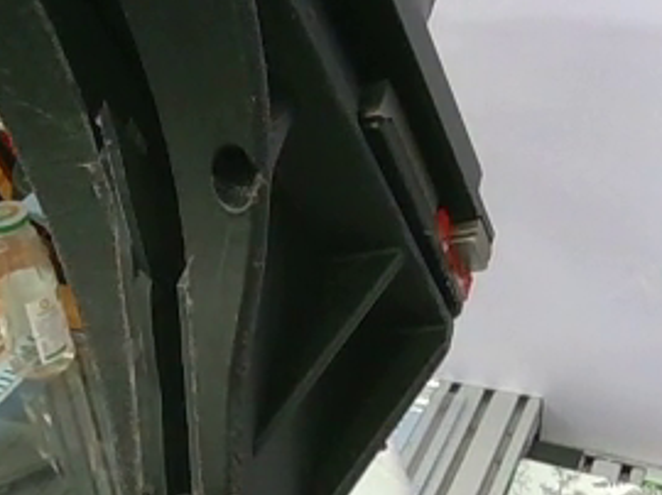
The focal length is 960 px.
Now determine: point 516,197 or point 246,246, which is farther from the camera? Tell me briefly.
Point 516,197 sits farther back.
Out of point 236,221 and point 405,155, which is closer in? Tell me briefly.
Point 236,221 sits closer.
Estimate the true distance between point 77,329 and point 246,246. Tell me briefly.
It comes to 84.4 centimetres.
